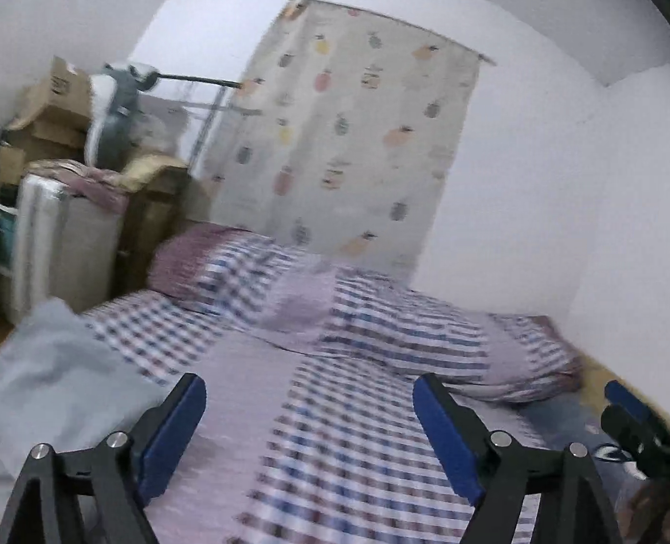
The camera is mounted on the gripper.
Where in the image can you see a bed?
(x=361, y=470)
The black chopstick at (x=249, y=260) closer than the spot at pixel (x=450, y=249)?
I'd need a view that shows the black chopstick, and this one doesn't.
